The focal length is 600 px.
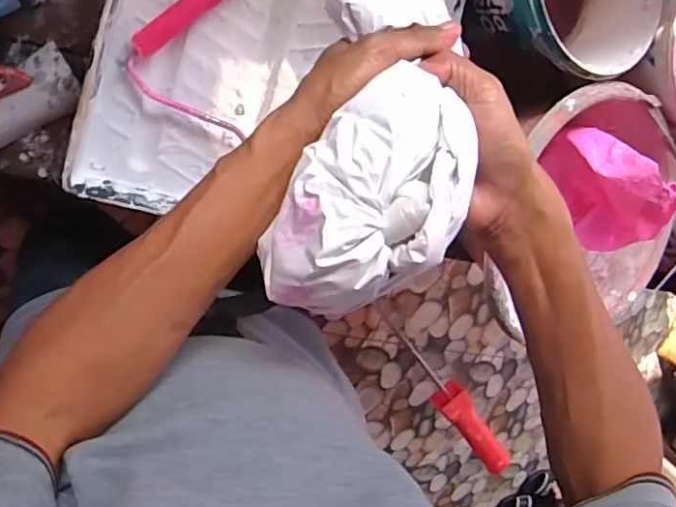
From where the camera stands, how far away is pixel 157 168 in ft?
1.538

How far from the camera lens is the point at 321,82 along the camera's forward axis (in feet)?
1.020

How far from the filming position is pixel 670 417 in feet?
6.846

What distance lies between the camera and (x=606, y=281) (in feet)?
1.933

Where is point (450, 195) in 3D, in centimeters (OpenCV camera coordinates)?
(5.8, -2.8, 30.1)

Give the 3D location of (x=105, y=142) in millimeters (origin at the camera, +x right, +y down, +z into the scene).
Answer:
(-187, -88, 448)

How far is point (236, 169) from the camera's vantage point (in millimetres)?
308

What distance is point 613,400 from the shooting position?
1.078 ft

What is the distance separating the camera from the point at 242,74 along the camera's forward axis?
47.4cm

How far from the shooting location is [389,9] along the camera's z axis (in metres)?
0.321

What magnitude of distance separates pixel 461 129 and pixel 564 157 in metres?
0.255

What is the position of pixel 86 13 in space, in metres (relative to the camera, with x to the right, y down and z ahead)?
(-0.207, -0.199, 0.435)

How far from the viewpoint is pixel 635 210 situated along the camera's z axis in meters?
0.459
